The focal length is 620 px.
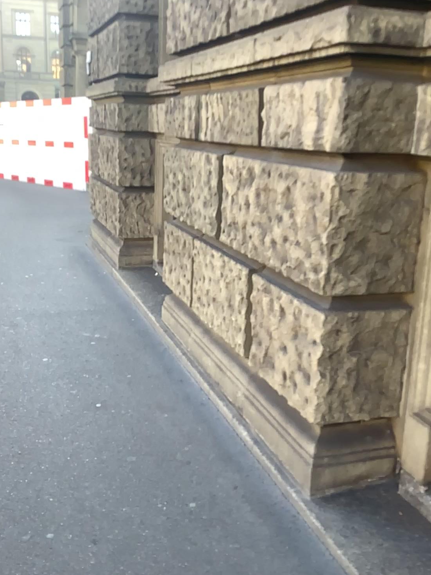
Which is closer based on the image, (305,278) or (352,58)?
(352,58)

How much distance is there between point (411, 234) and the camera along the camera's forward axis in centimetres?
228

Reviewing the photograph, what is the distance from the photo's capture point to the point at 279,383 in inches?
105

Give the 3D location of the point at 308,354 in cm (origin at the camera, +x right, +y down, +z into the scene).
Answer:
(36, 26, 241)

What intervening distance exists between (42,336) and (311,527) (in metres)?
2.54

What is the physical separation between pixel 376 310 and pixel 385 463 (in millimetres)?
641

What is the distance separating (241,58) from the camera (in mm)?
2823

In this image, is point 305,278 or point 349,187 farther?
point 305,278

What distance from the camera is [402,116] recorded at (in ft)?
6.98

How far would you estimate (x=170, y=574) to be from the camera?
6.82ft

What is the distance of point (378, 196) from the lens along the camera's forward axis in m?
2.21

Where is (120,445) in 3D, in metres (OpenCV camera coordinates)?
(-0.44, 0.73, 2.88)

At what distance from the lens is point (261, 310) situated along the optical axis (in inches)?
109

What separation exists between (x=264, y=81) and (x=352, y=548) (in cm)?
187

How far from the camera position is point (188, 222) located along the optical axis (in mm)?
3808

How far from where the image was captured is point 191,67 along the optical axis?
352 cm

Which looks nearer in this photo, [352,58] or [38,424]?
[352,58]

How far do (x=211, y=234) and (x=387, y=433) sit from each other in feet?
4.57

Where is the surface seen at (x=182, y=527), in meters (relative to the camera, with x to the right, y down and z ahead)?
(-0.12, 0.88, 2.31)

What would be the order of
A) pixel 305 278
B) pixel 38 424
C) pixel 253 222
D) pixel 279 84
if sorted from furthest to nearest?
1. pixel 38 424
2. pixel 253 222
3. pixel 279 84
4. pixel 305 278

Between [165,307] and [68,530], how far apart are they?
2.27 meters

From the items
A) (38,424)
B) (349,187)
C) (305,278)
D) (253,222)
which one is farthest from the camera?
(38,424)

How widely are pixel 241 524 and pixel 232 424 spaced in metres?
0.75
